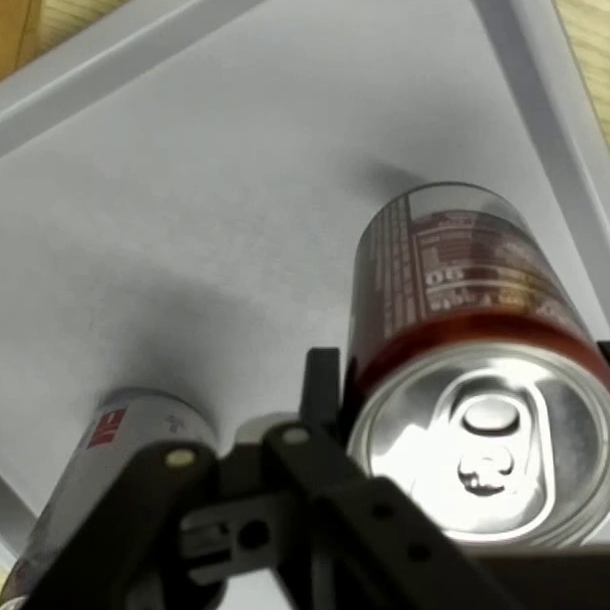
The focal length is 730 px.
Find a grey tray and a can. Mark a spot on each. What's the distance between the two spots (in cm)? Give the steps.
Grey tray: pixel (91, 243), depth ≈ 27.8 cm
Can: pixel (489, 428), depth ≈ 14.3 cm
Gap in the image plane ≈ 13.3 cm
Depth gap = 27.8 − 14.3 = 13.5 cm
Straight-line distance = √(gap in the image plane² + depth gap²) = √(13.3² + 13.5²) = 19.0 cm
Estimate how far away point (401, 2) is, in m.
0.24
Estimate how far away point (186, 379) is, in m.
0.30
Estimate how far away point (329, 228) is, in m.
0.27
